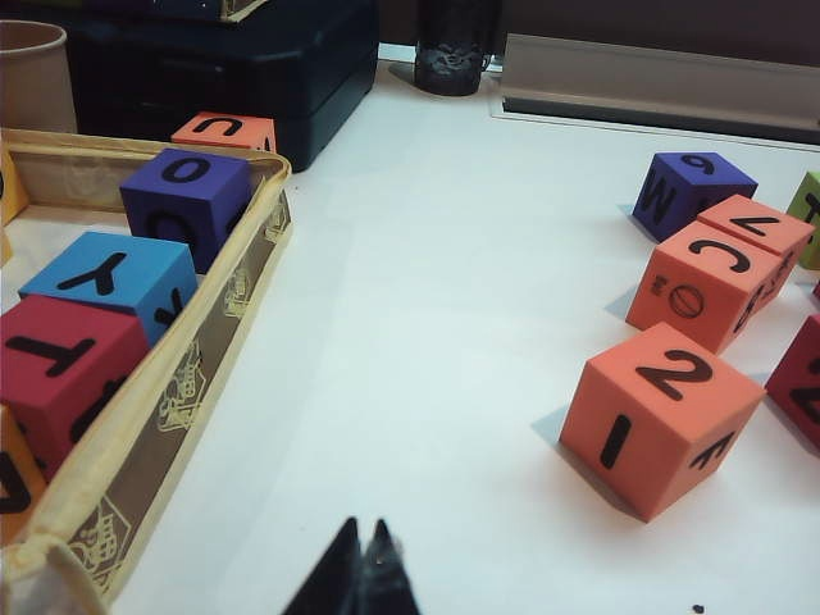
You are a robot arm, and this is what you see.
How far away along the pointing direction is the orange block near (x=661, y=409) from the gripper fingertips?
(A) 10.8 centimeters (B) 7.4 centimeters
(A) 10.8 centimeters
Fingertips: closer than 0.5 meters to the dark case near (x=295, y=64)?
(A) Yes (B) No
(A) Yes
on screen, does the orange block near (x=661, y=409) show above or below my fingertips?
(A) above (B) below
(A) above
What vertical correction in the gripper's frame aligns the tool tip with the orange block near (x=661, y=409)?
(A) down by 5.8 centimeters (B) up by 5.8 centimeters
(A) down by 5.8 centimeters
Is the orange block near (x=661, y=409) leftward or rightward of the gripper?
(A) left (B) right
(B) right
